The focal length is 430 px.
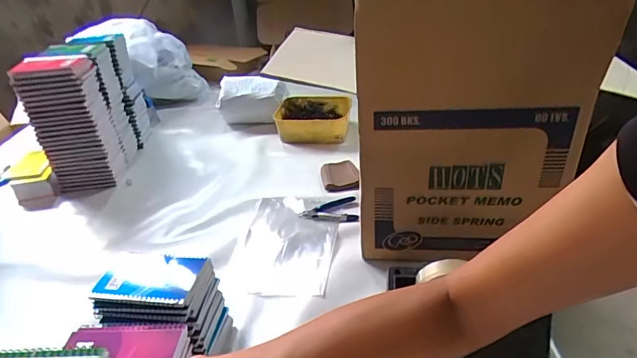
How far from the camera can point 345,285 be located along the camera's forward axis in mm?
694

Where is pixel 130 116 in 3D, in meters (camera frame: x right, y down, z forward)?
(-0.510, -0.169, 1.158)

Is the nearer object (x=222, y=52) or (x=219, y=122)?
(x=219, y=122)

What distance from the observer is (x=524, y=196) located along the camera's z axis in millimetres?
625

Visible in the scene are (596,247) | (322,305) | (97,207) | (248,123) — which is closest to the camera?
(596,247)

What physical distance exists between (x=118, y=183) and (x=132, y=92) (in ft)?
1.079

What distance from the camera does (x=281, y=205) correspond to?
2.917ft

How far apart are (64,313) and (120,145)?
49.3 cm

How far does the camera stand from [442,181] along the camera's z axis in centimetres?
62.8

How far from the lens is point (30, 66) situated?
2.886 feet

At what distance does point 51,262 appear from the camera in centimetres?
80.5

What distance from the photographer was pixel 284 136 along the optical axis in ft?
3.701

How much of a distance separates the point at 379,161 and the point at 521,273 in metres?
0.334

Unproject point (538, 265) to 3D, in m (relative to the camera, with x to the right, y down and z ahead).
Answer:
(0.149, 0.058, 0.287)

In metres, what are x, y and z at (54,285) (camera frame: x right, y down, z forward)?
(-0.462, 0.186, 0.749)

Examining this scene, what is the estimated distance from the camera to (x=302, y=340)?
1.026 feet

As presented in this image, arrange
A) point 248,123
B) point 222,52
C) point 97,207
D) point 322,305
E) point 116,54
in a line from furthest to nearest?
point 222,52, point 248,123, point 116,54, point 97,207, point 322,305

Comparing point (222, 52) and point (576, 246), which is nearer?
point (576, 246)

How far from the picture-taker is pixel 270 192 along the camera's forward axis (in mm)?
1043

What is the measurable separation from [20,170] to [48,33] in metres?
1.199

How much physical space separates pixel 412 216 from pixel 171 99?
103.8 cm

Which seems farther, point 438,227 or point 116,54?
point 116,54

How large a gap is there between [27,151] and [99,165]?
0.861 ft
